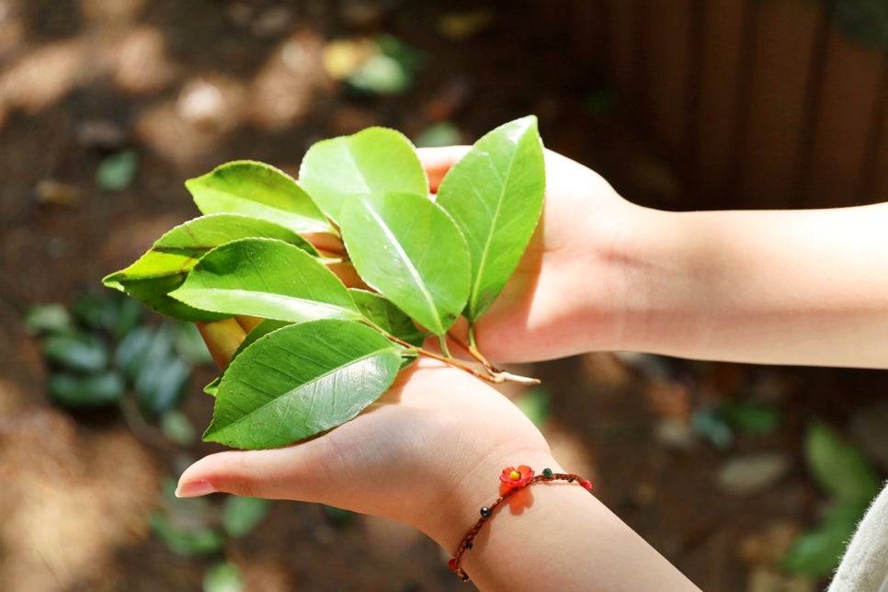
Q1. Any idea how wide the green leaf located at (186, 256) is, in m? Digits only.
A1. 0.042

Q2. the depth at the leaf cluster, in m? Digits only.
A2. 0.594

